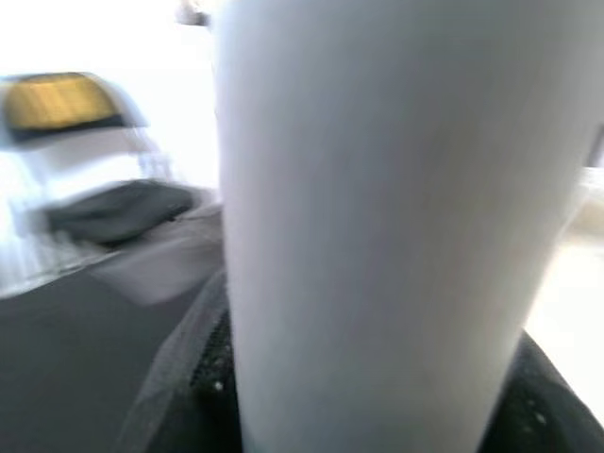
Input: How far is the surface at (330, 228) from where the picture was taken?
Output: 5.0 cm.
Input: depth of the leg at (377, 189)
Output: 4.7 cm.
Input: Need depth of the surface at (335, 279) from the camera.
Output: 5.3 cm.
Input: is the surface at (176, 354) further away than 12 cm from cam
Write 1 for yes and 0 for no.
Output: 0
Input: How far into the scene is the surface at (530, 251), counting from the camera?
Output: 5.2 cm.
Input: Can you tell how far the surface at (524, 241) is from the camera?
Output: 5.1 cm.
